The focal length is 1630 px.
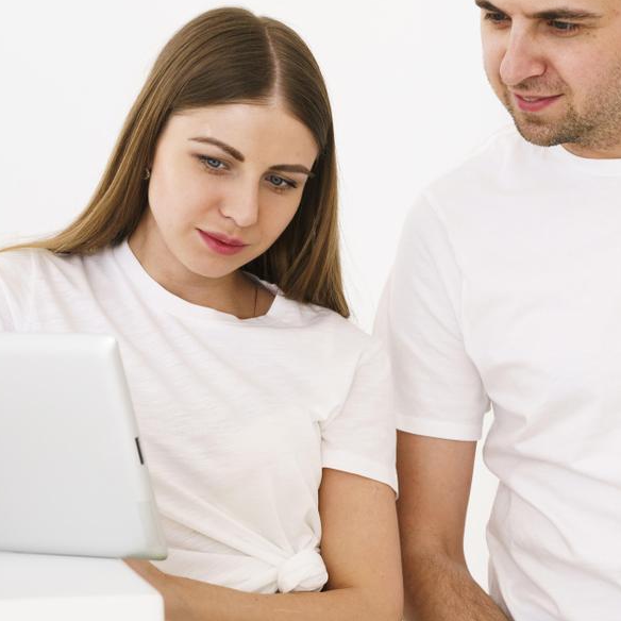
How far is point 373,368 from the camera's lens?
5.88 ft

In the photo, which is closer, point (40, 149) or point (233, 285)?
point (233, 285)

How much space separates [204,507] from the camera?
1666 mm

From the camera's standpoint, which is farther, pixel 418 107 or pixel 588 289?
pixel 418 107

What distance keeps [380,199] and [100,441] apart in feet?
8.46

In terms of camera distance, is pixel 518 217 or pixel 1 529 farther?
pixel 518 217

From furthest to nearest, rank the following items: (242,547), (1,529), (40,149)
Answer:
(40,149) > (242,547) > (1,529)

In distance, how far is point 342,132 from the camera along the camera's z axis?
3.75 meters

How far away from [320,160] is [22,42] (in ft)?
6.19

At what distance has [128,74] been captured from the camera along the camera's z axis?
11.9 ft

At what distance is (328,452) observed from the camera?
1739mm

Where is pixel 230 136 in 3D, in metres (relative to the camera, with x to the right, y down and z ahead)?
(-0.08, -0.18, 1.71)

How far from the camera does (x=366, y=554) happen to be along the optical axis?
66.9 inches

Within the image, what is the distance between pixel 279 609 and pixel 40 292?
0.43m

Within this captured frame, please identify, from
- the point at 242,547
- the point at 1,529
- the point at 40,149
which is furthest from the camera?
the point at 40,149

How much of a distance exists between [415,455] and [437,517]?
77 millimetres

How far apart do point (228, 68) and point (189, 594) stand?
56 centimetres

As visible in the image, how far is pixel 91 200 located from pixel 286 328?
0.26m

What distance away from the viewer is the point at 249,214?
5.57 ft

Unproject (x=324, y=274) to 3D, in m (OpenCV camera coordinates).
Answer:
(0.02, -0.04, 1.87)

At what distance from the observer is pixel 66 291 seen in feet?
5.74

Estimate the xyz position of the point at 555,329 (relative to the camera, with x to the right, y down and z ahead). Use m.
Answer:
(0.28, 0.02, 1.83)

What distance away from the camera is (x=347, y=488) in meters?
1.74
